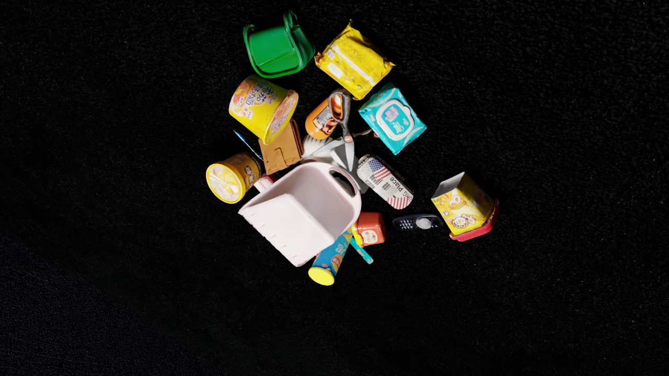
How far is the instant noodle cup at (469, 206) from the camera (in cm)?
110.3
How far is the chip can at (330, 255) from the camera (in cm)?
130.7
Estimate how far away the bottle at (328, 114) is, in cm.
106.6
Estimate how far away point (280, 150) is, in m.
1.178
